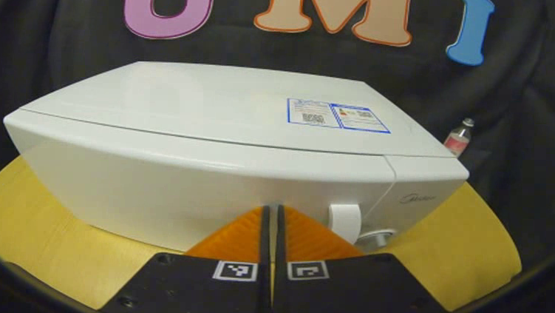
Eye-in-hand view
What's the difference between how far the spot at (348, 6) is and how far the spot at (126, 103) is from the camera (mm)? Leave out the unit.
213
I'd like the distance from the camera to the spot at (347, 12). Use mm. Leave out the unit.
386
For this image, determine the depth of the spot at (290, 200). Use mm. Leave out the unit.
143
Let me know the depth of the spot at (218, 201). Use mm. Leave out the unit.
145
How long would a straight line from the spot at (348, 6) to the spot at (290, 200) be (mm)? Leave out the unit.
463
